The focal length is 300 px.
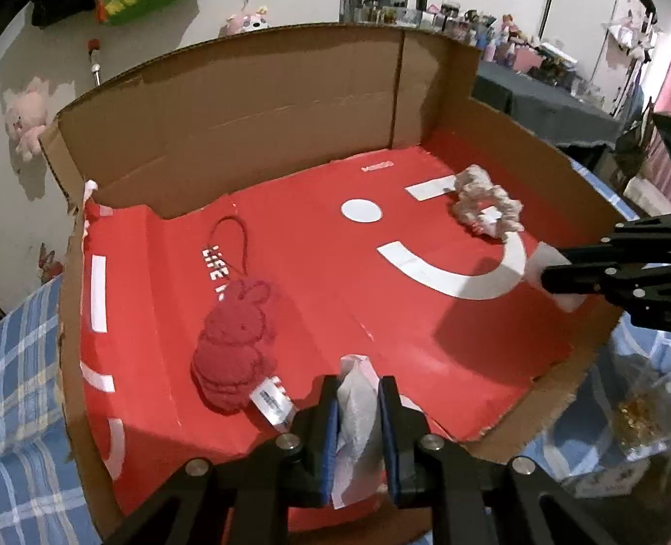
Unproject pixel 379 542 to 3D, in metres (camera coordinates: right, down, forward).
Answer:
(0.014, 0.097, 0.075)

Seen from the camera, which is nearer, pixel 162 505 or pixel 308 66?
pixel 162 505

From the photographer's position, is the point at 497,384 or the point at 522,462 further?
the point at 497,384

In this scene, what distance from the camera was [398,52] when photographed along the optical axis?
0.219m

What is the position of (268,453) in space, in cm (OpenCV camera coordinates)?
(-1.8, 4.4, 6.3)

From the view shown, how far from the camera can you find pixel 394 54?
21.9cm

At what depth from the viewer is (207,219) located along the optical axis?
0.764 ft

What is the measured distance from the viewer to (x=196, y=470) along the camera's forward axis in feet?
0.182

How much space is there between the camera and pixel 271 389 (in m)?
0.128

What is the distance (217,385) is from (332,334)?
2.77 inches

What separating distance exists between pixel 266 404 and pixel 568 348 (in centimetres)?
18.6

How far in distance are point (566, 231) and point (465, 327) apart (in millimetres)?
151

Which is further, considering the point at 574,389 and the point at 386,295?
the point at 386,295

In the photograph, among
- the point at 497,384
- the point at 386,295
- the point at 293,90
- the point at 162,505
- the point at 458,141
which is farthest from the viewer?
the point at 458,141

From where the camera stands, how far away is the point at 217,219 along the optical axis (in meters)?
0.231

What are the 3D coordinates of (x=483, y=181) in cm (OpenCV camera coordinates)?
(12.3, -8.1, 22.5)

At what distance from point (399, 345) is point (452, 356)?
3.3cm

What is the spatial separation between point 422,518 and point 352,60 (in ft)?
0.995

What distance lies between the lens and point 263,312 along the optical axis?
0.480 feet

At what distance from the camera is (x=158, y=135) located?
0.178 meters

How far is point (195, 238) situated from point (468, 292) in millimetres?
206

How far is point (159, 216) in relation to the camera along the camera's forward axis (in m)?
0.222

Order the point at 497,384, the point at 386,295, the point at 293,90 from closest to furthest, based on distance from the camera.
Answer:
1. the point at 497,384
2. the point at 386,295
3. the point at 293,90
